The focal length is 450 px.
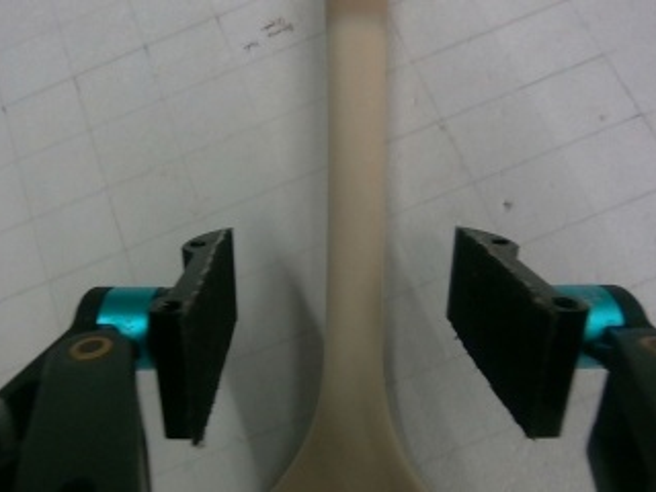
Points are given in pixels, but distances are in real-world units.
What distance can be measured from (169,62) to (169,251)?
0.058 meters

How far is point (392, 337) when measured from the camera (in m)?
0.113

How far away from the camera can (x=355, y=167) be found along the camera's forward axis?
0.386 ft

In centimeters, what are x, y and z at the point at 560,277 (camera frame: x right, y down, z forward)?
(5.8, 0.8, 11.5)

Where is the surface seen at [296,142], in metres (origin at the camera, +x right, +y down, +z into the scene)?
(-0.009, -0.029, 0.124)

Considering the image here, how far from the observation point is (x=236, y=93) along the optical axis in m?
0.128

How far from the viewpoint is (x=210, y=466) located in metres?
0.109

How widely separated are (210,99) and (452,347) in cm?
9.5

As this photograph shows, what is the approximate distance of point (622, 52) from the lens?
126 mm

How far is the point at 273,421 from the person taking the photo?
0.110 meters

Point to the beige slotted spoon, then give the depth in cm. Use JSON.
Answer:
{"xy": [355, 206], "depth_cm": 11.5}

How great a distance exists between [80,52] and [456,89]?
0.373 ft

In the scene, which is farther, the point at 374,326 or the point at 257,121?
the point at 257,121

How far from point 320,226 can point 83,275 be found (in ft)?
0.221

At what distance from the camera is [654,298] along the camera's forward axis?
0.370 feet

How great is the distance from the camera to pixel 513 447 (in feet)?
0.352
